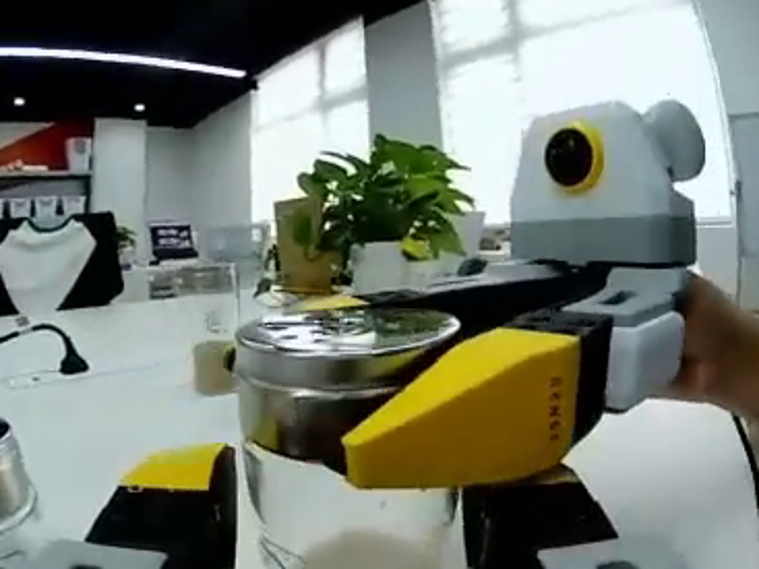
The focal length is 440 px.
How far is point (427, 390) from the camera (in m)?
0.067
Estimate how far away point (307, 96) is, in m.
3.678
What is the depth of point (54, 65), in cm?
350.4
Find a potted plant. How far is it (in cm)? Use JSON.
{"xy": [387, 207], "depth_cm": 90.7}
